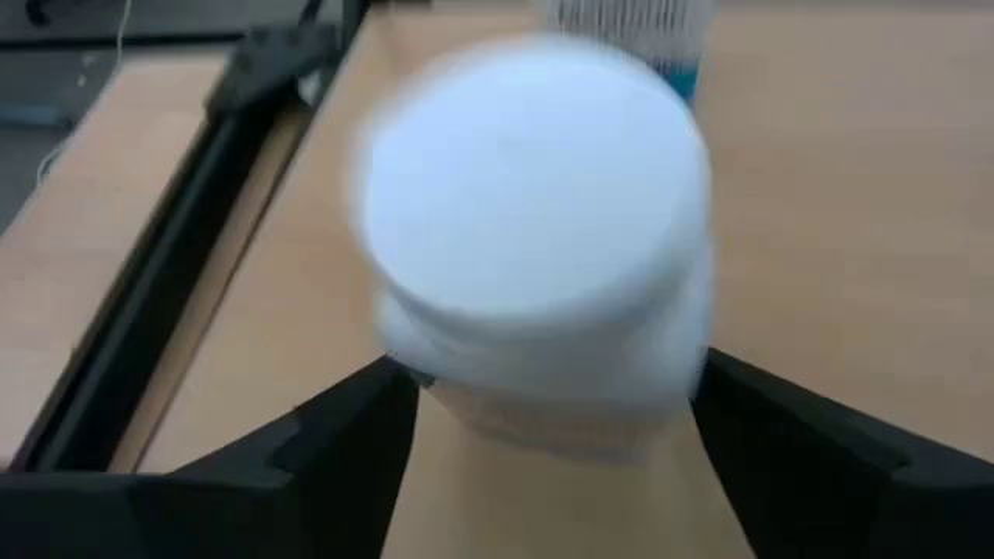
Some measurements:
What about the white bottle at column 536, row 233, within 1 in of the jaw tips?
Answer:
nope
